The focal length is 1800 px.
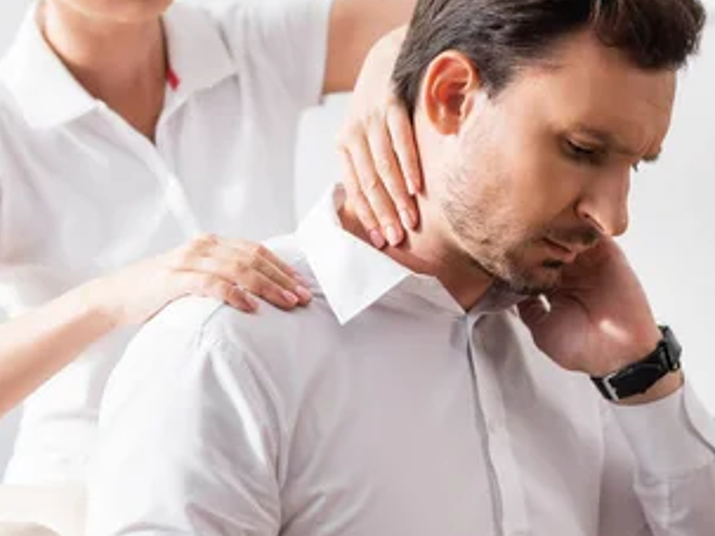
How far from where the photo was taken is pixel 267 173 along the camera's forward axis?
2.08 meters

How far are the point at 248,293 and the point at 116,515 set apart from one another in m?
0.21

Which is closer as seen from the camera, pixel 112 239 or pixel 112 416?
pixel 112 416

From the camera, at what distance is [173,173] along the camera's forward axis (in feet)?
6.65

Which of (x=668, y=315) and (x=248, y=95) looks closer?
(x=248, y=95)

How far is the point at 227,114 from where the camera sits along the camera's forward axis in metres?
2.08

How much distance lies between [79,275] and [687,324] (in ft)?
6.60

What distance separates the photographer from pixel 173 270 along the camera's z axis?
4.86 feet

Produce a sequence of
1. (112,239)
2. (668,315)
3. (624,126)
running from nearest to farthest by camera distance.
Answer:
(624,126) < (112,239) < (668,315)

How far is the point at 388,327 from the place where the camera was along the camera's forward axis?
58.0 inches

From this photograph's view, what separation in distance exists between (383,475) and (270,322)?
150 millimetres

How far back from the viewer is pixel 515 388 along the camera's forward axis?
1.57m

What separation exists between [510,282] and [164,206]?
677mm

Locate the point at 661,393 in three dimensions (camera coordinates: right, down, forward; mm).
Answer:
(263, 108, 1563)

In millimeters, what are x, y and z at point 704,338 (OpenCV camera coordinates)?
(720, 147, 3744)

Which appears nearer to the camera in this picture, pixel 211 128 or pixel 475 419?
pixel 475 419

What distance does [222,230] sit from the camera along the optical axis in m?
2.04

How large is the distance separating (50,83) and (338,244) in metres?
0.64

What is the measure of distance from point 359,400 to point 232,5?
846 millimetres

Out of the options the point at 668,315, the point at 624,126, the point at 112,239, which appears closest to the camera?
the point at 624,126

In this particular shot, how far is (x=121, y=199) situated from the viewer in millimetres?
2019

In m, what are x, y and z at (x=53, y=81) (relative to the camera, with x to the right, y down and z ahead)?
(-0.34, -0.21, 1.98)

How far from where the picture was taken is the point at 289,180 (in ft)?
7.03
